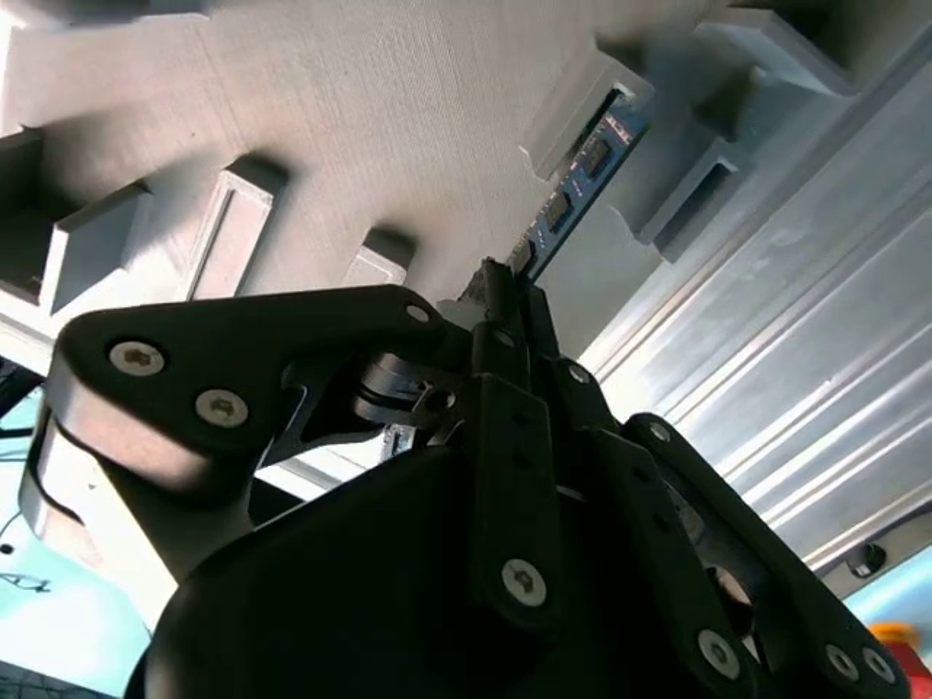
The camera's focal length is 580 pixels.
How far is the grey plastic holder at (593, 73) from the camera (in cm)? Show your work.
Actual span ≈ 3.4 cm
Edges: (528, 161), (624, 65)
Span in the image = √((624 − 528)² + (161 − 65)²) = 136 px
Distance from the camera = focal length × actual span ÷ span in the image = 580 × 3.4 ÷ 136 = 14.5 cm
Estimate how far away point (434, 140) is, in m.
0.177
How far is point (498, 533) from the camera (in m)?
0.071
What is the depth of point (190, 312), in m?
0.089
